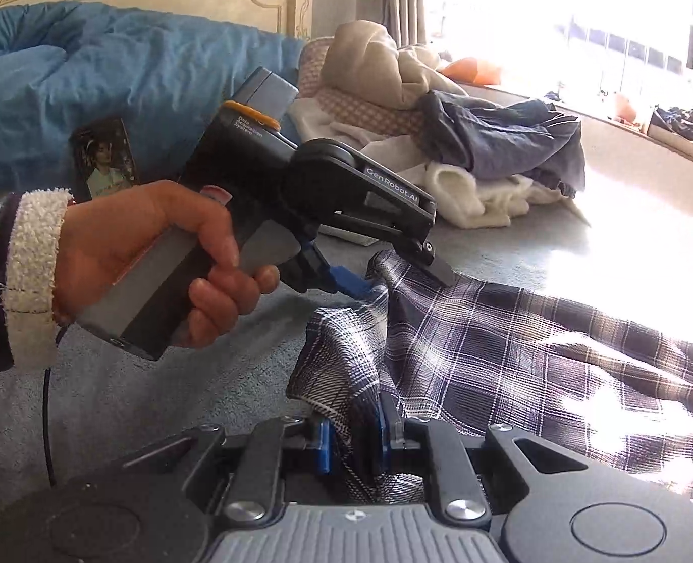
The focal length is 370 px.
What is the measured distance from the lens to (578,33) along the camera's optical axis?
57.96 inches

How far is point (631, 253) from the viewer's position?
403mm

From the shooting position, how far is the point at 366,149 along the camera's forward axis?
41.4 centimetres

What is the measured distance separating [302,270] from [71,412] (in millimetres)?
196

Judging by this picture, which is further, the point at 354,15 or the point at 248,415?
the point at 354,15

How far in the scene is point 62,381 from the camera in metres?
0.218

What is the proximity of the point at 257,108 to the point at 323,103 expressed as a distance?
353 mm

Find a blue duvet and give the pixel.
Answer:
(81, 91)

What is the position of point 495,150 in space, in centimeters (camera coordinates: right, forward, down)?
(17.3, 40.0, -15.6)

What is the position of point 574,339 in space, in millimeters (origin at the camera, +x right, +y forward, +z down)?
(166, 237, 39)

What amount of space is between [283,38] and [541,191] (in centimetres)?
63.0

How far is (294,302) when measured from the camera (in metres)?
0.294

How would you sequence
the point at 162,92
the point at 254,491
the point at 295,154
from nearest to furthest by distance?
the point at 254,491, the point at 295,154, the point at 162,92

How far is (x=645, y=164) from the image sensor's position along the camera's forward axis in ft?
3.653

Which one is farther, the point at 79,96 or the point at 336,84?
the point at 336,84

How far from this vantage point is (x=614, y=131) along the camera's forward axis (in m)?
1.155

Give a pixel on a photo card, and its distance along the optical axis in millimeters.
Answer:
(105, 158), 396 millimeters

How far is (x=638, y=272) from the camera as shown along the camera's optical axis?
358 mm

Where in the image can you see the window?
(586,31)

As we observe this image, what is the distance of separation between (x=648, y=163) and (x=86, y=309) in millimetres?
1715
